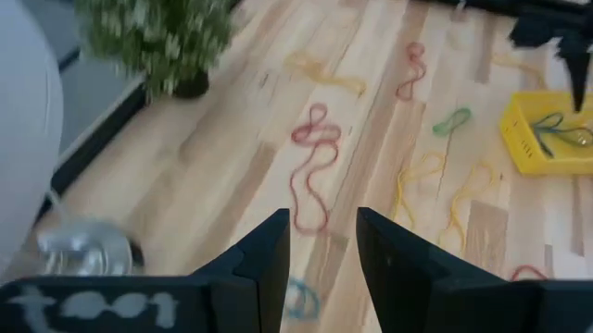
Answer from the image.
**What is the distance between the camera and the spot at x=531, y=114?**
~434 millimetres.

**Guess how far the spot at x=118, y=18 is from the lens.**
~294 millimetres.

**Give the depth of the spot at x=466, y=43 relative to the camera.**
~554 millimetres.

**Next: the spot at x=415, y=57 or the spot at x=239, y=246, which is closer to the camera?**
The spot at x=239, y=246.

